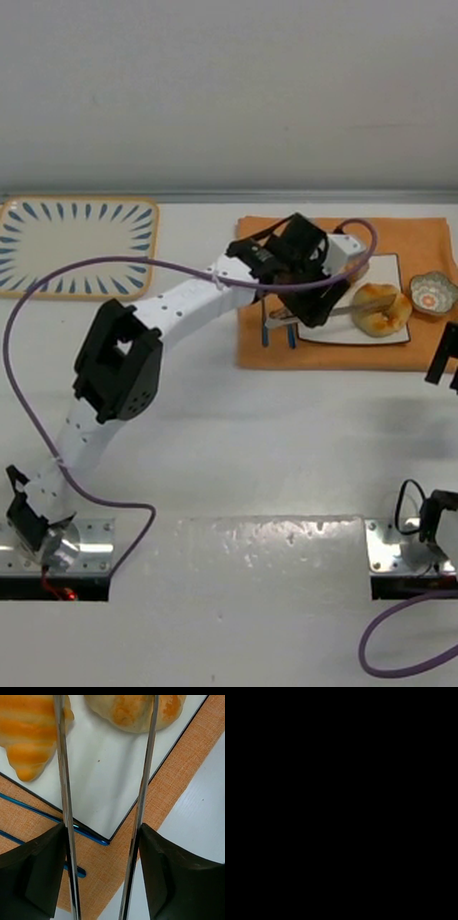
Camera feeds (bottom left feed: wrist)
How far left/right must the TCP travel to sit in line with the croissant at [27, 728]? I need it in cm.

Left 7.0 centimeters.

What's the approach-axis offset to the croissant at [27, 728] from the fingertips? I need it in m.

0.082 meters.

